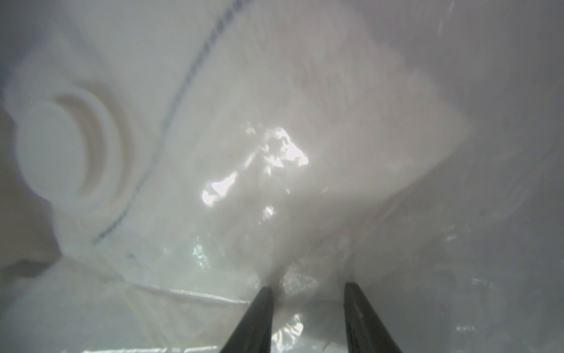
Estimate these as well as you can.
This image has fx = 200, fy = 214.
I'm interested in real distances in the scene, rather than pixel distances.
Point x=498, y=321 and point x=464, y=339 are 0.015 metres apart.
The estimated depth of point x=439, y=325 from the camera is 0.087 metres.
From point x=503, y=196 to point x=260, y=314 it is 0.106 metres.
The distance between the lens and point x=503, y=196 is 0.081 metres.
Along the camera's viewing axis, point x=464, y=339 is 0.085 metres out.
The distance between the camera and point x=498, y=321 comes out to 0.082 metres.
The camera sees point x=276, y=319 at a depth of 0.102 metres.
